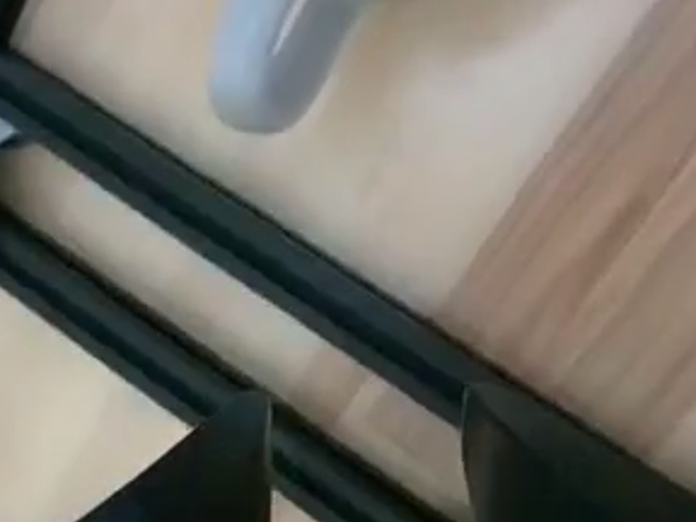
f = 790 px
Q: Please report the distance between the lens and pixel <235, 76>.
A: 18.5 cm.
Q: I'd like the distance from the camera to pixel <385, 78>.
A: 26.0 cm.
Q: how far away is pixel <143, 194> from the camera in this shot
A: 26.8 cm.
